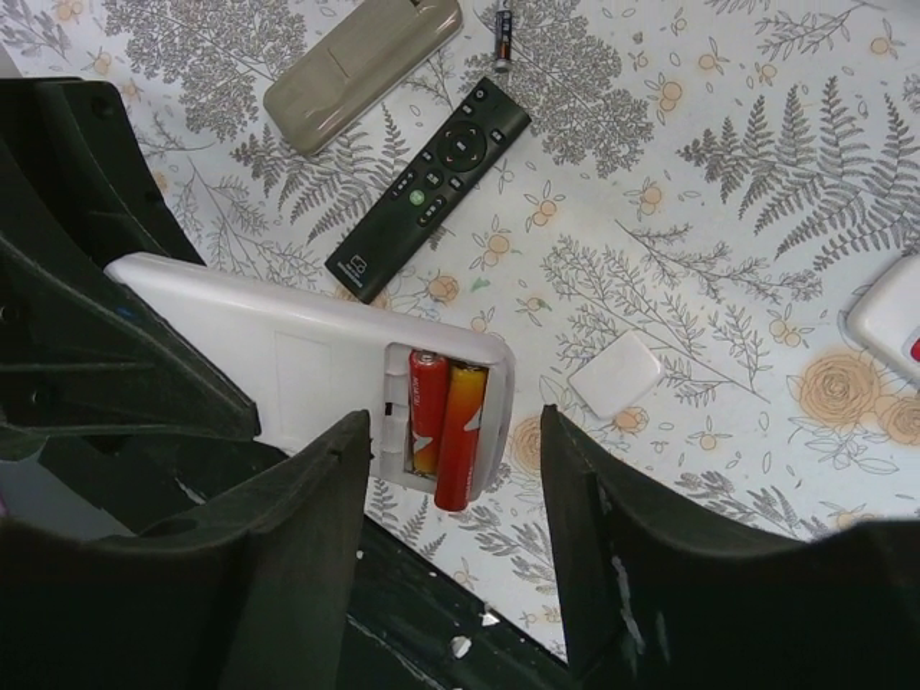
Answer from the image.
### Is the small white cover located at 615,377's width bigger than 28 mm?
yes

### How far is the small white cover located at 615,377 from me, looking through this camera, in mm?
It's roughly 339 mm from the lens.

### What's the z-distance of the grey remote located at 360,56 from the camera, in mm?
The grey remote located at 360,56 sits about 335 mm away.

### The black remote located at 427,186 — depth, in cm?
Depth: 33.9 cm.

